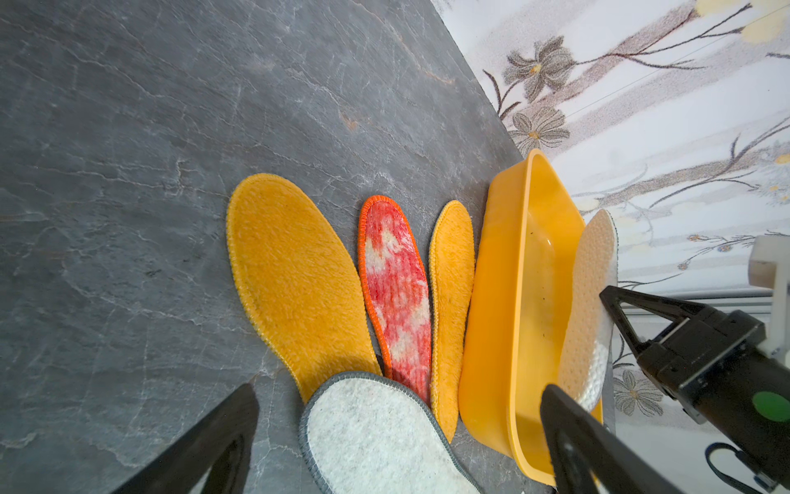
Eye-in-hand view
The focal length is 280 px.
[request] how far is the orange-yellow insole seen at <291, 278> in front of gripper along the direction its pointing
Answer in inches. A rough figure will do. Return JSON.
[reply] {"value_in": 4}
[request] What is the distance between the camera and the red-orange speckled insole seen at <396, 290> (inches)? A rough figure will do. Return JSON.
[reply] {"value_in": 10}
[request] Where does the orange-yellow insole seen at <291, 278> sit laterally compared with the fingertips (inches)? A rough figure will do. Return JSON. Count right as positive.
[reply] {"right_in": -3}
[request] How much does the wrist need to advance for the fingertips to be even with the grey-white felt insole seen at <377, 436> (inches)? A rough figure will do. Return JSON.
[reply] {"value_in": 2}
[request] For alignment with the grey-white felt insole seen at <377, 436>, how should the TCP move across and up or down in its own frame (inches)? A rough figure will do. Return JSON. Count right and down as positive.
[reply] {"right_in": -1, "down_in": 4}
